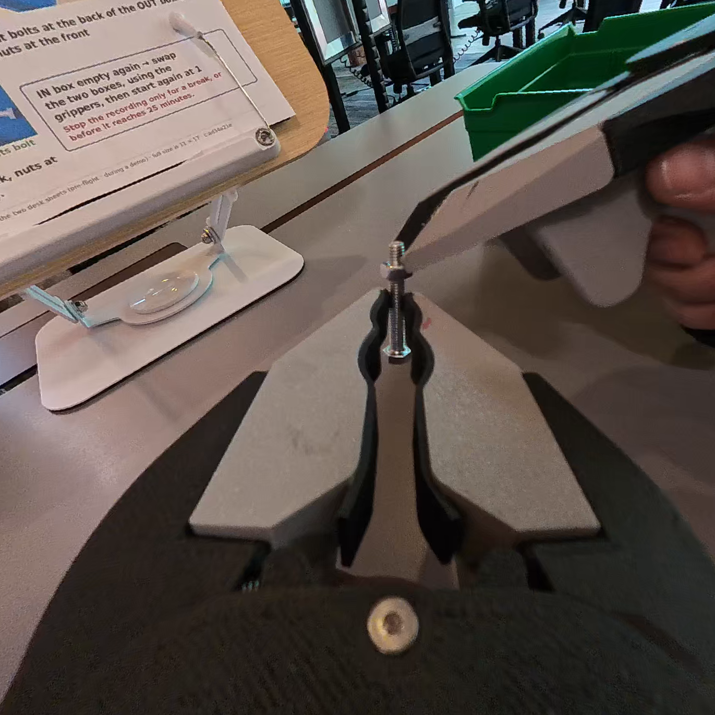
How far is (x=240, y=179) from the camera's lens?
0.953ft

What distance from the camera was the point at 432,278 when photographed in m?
0.315

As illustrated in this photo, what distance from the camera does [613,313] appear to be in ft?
0.774

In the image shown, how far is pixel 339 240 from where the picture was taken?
0.401m

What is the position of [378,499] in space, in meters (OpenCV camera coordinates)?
(0.012, 0.065, 0.202)

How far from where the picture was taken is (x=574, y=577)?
5.8cm

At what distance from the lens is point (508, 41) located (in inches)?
154.45

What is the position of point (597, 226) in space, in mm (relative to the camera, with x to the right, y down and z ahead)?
(75, -41, 121)

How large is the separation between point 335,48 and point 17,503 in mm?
827

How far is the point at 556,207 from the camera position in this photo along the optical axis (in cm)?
11.0

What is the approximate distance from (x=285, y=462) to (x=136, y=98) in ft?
0.929

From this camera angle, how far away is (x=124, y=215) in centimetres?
24.9

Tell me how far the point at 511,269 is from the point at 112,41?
292mm

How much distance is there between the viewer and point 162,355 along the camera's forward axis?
34.3cm

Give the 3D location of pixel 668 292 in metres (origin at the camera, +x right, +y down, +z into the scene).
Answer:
(0.130, -0.027, 0.160)

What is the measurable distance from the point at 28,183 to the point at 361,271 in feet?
0.696

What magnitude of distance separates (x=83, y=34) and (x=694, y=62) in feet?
1.027
